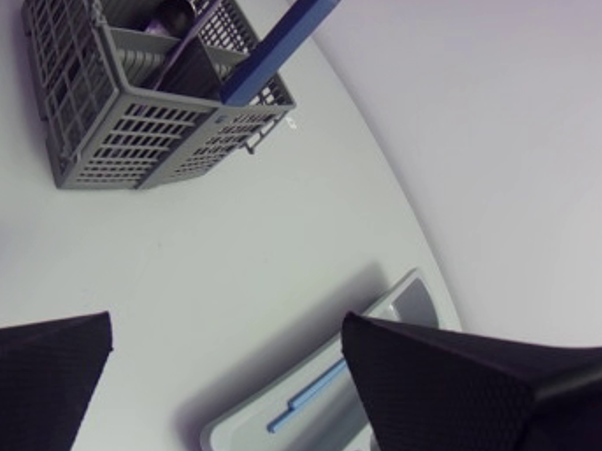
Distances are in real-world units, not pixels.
The spot at pixel column 323, row 218 is how far from the spot at pixel column 436, row 20? Reply in plain English.
My estimate is 46.0 centimetres.
What depth would a depth sensor at the camera report for the spot at pixel column 130, row 283? Reply in plain English.
It's 26.3 centimetres away.
quick q: the spot at pixel column 323, row 218 under 100 centimetres from the cam?
Yes
ok so the spot at pixel column 436, row 20 and the spot at pixel column 44, row 209, which one is further away from the camera in this shot
Reply in plain English.
The spot at pixel column 436, row 20 is deeper.
Let me know the depth of the spot at pixel column 473, row 244. Reply in plain English.
I'd say 70.1 centimetres.
What's the camera depth reading for the spot at pixel column 406, row 186? Reply in plain English.
It's about 74.8 centimetres away.
The spot at pixel column 392, row 46 — depth? Reply in plain English.
Its depth is about 69.7 centimetres.
